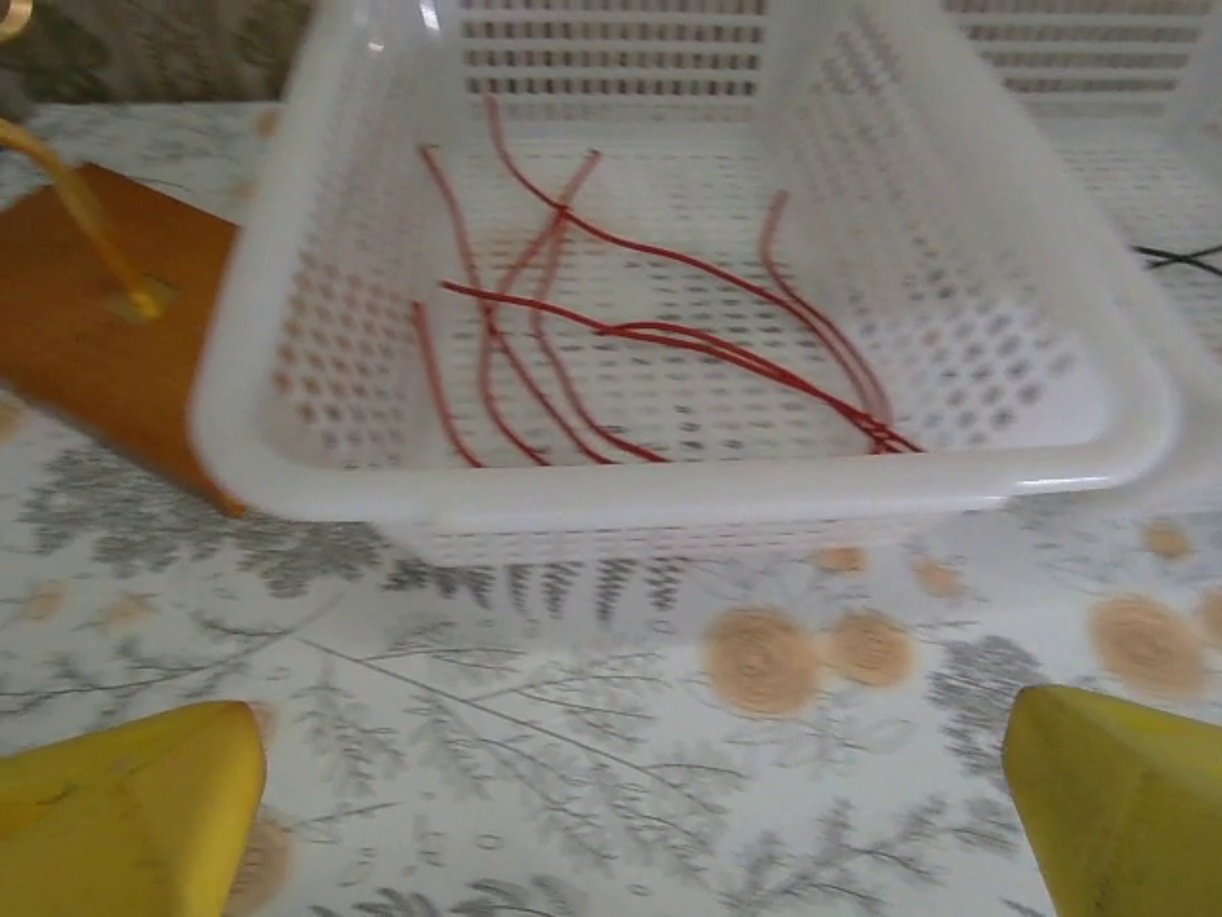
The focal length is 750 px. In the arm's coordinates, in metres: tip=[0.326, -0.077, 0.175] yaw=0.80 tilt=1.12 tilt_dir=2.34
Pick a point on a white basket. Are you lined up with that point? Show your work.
White basket: pixel (927, 234)
Going straight down, the gripper lands at: (595, 910)
Gap right in the image ≈ 0.129 m
Gap up in the image ≈ 0.229 m
Image right, in the arm's axes = (cos(yaw), sin(yaw)) = (cos(0.80), sin(0.80)) = (0.697, 0.717)
Image up, in the arm's axes = (-sin(yaw), cos(yaw)) = (-0.717, 0.697)
Move = gap right × image right + gap up × image up = 0.129 × (0.697, 0.717) + 0.229 × (-0.717, 0.697) = (-0.074, 0.252) m
Goal = tip + move = (0.326, -0.077) + (-0.074, 0.252) = (0.252, 0.175) m
Distance to move = √((-0.074)² + 0.252²) = 0.263 m
Lined up (within 0.02 m)? 0.263 ≥ 0.02, so no
